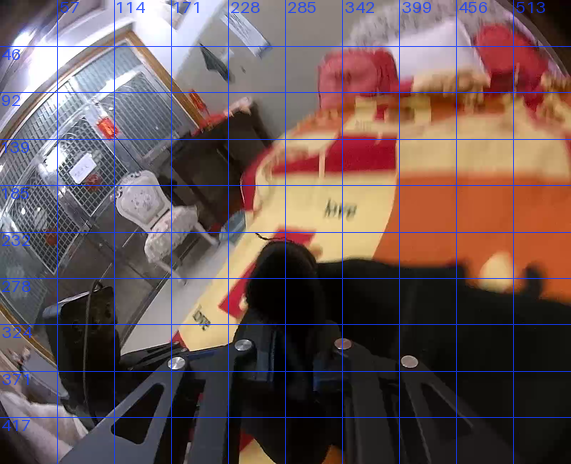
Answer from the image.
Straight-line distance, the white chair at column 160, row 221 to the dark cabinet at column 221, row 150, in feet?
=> 3.9 ft
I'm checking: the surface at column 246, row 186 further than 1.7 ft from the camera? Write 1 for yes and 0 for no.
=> 1
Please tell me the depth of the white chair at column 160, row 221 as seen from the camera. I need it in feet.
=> 5.4 ft
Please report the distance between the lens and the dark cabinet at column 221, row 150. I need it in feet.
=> 7.6 ft
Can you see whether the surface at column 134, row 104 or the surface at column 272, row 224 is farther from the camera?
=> the surface at column 134, row 104
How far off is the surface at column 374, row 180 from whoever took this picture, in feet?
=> 0.8 ft
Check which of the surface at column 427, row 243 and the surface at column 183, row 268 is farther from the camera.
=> the surface at column 183, row 268
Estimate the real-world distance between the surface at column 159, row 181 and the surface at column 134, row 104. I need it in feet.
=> 3.6 ft
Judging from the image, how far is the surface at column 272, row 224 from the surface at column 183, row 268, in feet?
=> 6.2 ft
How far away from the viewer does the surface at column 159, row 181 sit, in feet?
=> 5.6 ft
